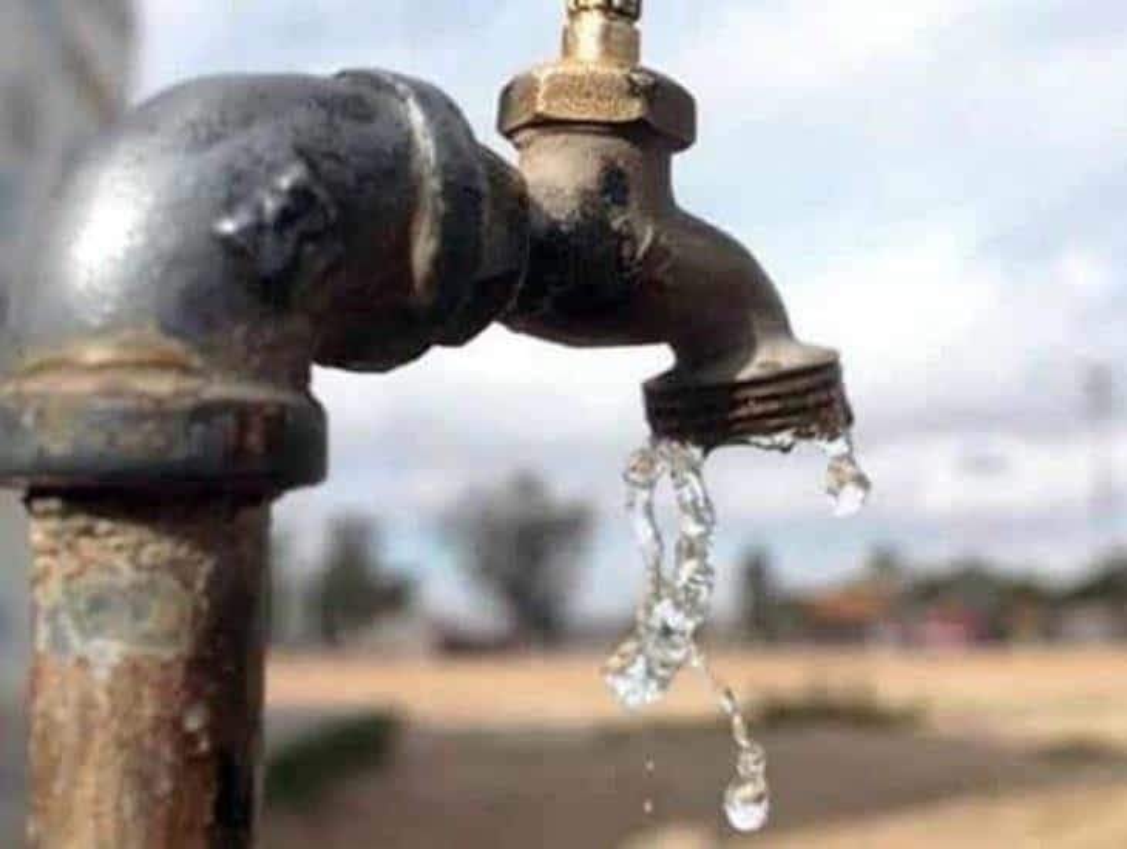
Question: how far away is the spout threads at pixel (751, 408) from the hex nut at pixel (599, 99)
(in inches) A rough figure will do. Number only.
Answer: 2

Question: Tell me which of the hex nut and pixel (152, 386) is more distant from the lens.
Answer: hex nut

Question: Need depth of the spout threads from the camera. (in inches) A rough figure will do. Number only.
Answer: 18

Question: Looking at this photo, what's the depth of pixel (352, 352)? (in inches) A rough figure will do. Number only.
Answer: 16

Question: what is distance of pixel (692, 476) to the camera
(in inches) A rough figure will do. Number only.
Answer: 18

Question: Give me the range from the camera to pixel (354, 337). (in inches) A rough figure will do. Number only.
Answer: 16

